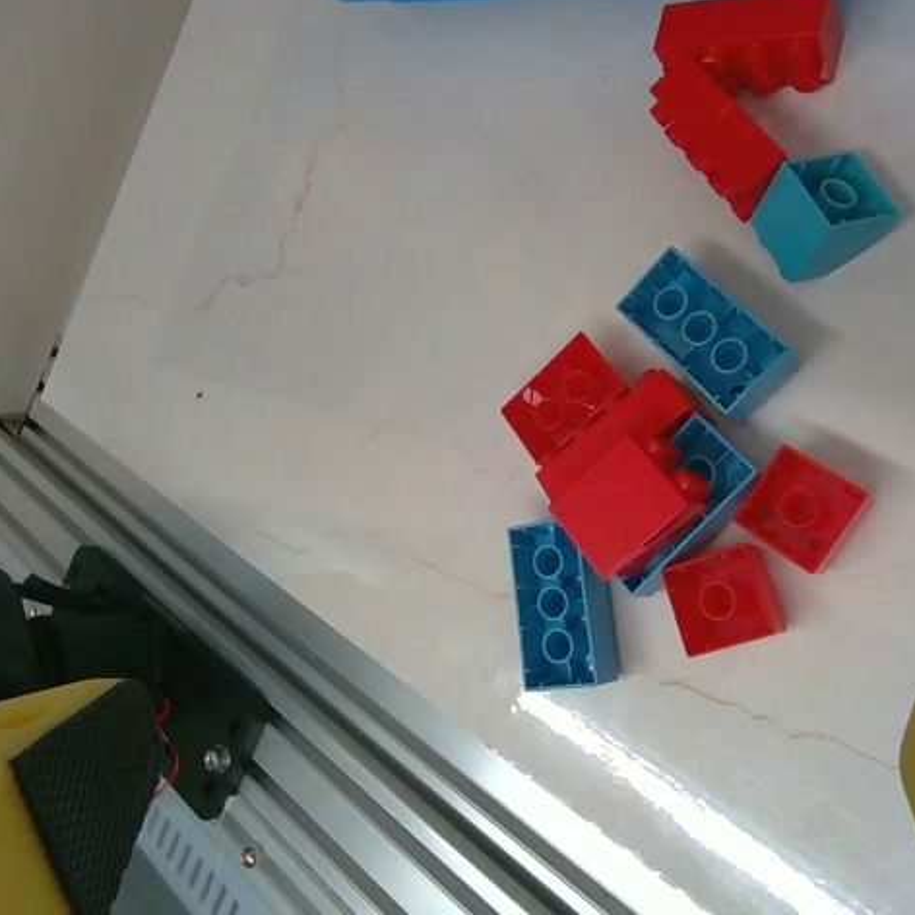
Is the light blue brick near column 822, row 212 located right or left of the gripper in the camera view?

Right.

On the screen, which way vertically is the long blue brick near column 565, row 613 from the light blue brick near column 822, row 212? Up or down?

Down.

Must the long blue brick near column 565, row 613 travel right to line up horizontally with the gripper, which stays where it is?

No.

